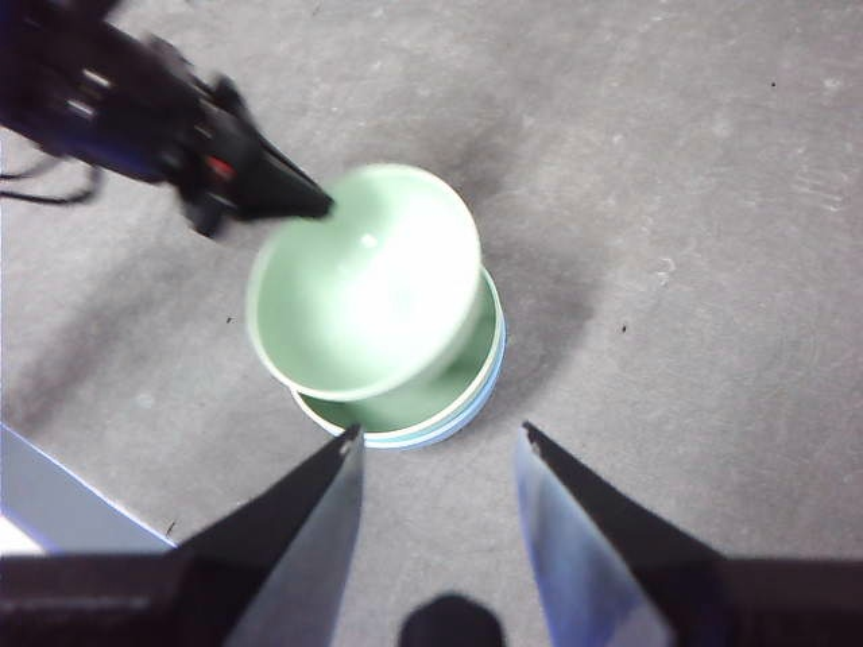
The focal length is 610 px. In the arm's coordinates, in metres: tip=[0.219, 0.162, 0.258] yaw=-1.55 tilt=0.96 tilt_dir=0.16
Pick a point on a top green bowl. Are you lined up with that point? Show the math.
Top green bowl: at (364, 303)
Going straight down, the gripper lands at: (525, 607)
Gap right in the picture ≈ -0.078 m
Gap up in the picture ≈ 0.155 m
Picture right, in the arm's axes = (cos(yaw), sin(yaw)) = (cos(-1.55), sin(-1.55)) = (0.021, -1.000)
Picture up, in the arm's axes = (-sin(yaw), cos(yaw)) = (1.000, 0.021)
Move = gap right · picture right + gap up · picture up = -0.078 · (0.021, -1.000) + 0.155 · (1.000, 0.021) = (0.153, 0.081) m
Target = tip + move = (0.219, 0.162) + (0.153, 0.081) = (0.372, 0.243) m
Distance to move = √(0.153² + 0.081²) = 0.173 m
Lined up (within 0.02 m)? 0.173 ≥ 0.02, so no
